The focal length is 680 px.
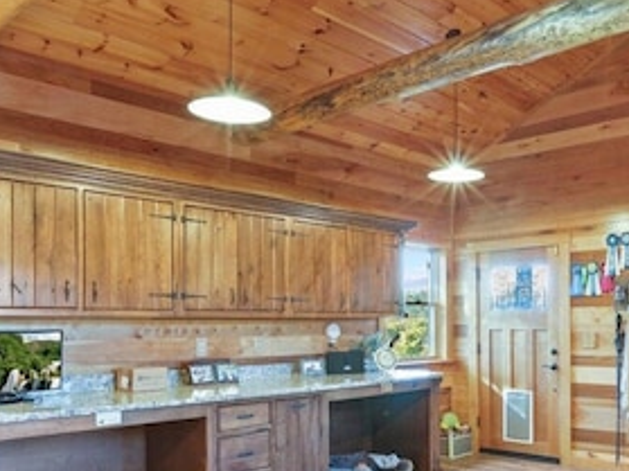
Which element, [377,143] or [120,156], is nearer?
[120,156]

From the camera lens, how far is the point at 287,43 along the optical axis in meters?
4.82

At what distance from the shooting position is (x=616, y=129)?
18.5 ft

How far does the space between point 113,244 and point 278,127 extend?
1.62 meters

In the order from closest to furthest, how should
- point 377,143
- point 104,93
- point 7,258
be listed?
point 7,258, point 104,93, point 377,143

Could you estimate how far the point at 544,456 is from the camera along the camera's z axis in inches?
230

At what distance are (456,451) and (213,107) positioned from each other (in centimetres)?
399

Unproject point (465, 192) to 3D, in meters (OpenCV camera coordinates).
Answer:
(1.53, -0.42, 6.78)

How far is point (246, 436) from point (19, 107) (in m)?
2.31

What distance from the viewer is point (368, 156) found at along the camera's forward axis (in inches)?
240

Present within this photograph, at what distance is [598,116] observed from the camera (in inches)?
228

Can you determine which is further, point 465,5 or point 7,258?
point 465,5

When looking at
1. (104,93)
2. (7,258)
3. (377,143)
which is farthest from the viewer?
(377,143)

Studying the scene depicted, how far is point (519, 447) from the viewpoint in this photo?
19.9 feet

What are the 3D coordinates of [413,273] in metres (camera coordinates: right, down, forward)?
(1.01, 0.39, 6.69)

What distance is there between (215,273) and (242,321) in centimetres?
61

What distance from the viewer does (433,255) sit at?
6803mm

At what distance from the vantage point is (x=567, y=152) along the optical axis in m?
5.99

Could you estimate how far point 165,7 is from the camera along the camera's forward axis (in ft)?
14.2

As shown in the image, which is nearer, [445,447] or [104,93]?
[104,93]

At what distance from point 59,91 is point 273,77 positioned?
139 centimetres

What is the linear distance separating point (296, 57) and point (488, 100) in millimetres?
1976

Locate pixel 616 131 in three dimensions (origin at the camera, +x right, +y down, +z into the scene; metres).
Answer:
(2.58, -0.88, 5.65)
